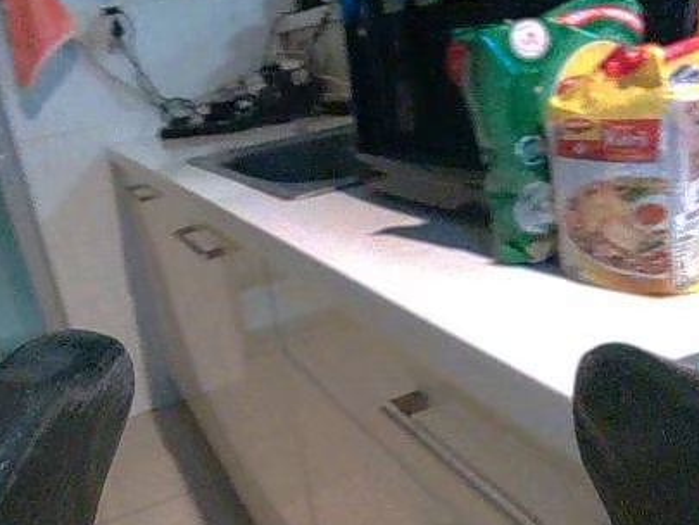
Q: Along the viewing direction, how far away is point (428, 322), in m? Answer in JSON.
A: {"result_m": 0.419}
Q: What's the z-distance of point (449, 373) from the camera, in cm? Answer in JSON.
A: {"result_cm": 41.5}
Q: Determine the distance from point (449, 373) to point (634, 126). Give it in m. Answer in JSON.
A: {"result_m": 0.165}
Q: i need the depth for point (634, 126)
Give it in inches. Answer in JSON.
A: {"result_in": 14.9}
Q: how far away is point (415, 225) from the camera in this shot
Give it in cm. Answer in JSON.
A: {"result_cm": 61.6}
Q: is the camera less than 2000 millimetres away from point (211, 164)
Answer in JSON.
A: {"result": true}
